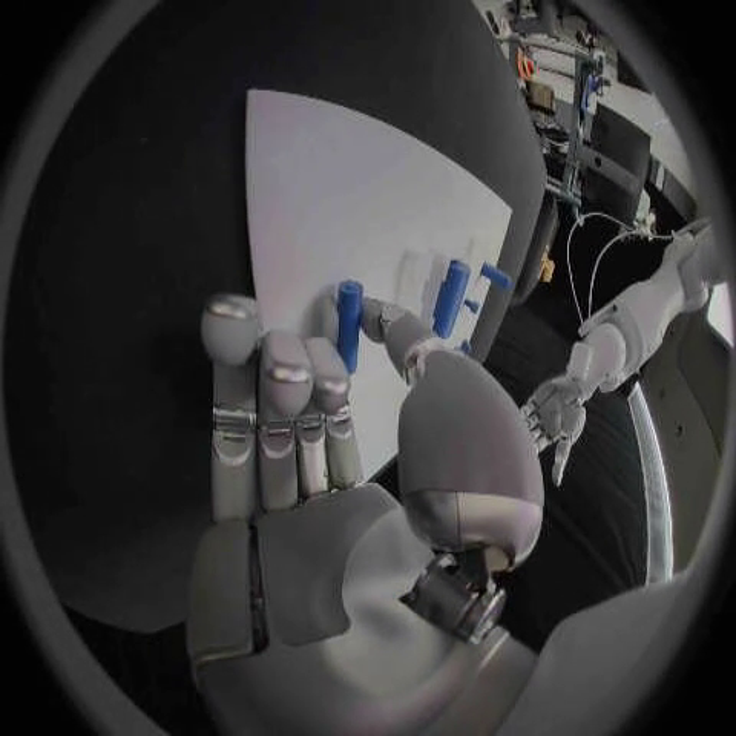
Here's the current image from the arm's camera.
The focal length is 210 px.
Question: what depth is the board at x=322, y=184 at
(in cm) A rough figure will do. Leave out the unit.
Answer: 9

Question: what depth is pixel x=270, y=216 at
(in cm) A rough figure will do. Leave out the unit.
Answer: 8

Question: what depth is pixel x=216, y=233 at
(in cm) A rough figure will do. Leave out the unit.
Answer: 7

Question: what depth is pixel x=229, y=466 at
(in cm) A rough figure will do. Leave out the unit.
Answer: 7

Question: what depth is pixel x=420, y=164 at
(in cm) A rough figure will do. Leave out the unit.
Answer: 12

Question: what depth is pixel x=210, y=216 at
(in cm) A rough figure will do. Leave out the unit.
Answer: 6

